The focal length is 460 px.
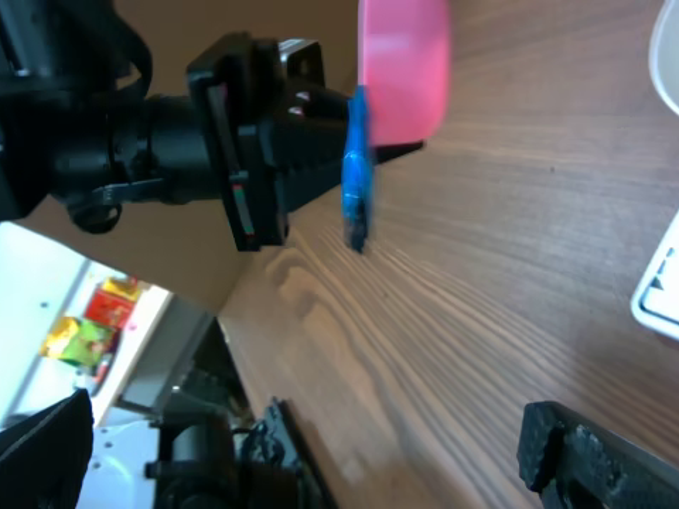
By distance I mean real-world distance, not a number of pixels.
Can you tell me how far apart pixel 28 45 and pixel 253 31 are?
66.3 centimetres

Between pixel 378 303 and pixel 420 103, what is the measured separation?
0.328 m

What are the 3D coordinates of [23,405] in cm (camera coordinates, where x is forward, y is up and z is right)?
(211.0, -72.8, -152.5)

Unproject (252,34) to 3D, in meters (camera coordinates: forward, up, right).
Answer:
(0.798, 0.388, -0.154)

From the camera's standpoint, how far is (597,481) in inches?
2.97

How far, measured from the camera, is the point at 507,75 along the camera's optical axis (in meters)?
0.490

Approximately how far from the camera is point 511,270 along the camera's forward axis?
375mm

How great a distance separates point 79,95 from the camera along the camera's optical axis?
22.3 centimetres

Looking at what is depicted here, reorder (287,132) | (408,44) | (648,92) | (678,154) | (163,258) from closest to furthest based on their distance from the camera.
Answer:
(408,44), (287,132), (678,154), (648,92), (163,258)

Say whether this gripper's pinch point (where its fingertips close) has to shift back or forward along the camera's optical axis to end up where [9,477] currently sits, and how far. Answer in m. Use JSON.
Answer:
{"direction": "back", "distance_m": 0.029}

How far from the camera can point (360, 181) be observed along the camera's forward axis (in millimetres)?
126

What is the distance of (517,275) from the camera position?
14.49 inches

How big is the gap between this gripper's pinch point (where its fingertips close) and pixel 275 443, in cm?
44.7

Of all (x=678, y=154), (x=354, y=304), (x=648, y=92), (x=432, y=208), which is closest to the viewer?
(x=678, y=154)

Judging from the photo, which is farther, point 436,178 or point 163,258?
point 163,258

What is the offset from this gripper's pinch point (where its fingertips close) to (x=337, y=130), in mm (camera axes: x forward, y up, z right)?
(118, 92, 4)

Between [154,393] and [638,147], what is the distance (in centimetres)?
242.8

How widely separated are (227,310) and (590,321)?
696 millimetres

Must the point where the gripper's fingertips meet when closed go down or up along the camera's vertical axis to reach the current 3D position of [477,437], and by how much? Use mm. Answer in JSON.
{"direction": "down", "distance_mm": 97}

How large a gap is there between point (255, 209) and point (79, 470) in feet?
0.513

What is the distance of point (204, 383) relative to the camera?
2469 mm

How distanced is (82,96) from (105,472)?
25.9 centimetres

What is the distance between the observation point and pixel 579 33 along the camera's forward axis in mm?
430

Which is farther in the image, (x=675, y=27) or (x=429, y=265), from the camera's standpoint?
(x=429, y=265)

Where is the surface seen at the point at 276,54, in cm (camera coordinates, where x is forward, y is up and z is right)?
(23.9, 10.5, -3.3)

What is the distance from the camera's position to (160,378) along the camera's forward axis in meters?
2.312

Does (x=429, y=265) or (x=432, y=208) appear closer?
(x=429, y=265)
